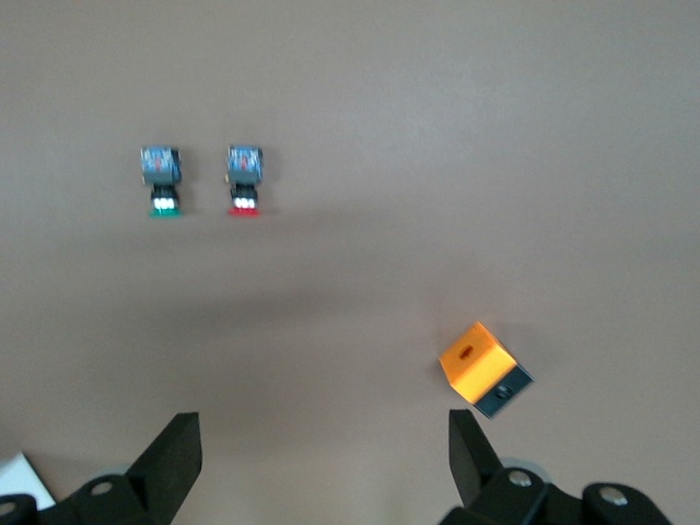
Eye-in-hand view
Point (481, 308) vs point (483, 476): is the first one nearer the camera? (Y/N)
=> N
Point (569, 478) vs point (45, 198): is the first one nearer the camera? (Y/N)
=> N
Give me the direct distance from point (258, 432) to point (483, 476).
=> around 0.529 m
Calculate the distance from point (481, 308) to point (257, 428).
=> around 0.344 m
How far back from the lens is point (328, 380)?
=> around 0.565 m
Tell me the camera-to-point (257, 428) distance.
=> around 0.582 m
